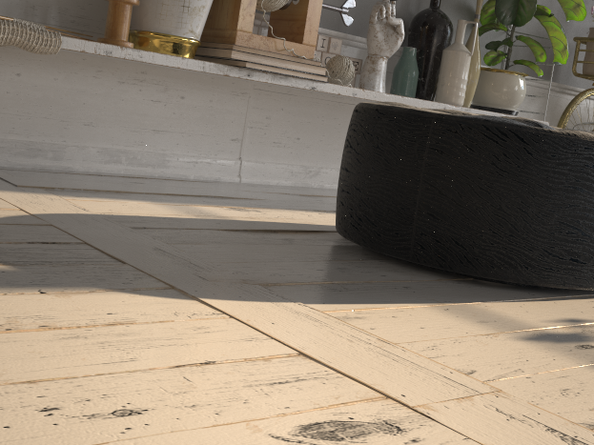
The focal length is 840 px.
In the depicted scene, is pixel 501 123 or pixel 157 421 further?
pixel 501 123

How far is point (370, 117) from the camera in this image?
6.14 feet

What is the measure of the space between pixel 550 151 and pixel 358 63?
5.04ft

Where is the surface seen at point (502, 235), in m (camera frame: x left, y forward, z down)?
(-0.41, 1.69, 0.03)

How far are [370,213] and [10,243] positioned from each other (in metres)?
0.75

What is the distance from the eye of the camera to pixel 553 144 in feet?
5.47

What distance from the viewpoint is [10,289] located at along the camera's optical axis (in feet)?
3.89

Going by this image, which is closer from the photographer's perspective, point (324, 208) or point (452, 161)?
point (452, 161)

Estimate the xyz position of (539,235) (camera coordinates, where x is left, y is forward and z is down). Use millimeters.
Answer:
(-487, 1687, 27)

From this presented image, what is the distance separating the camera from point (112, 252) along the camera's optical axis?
1.51 meters

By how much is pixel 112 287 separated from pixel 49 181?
1.07 metres

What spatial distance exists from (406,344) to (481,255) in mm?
563

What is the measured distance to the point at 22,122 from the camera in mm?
2491

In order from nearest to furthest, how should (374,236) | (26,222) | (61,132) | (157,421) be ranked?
1. (157,421)
2. (26,222)
3. (374,236)
4. (61,132)

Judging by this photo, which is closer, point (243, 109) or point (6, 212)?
point (6, 212)

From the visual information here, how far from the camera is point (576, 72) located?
3961 mm

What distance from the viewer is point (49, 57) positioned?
250cm

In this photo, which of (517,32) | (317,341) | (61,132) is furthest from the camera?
(517,32)

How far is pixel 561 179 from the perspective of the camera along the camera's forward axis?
1.67 meters

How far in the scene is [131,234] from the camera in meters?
1.70

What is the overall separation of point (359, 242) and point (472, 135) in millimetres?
363

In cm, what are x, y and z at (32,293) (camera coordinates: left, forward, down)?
(36, 118, 10)

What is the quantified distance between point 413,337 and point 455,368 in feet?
0.44
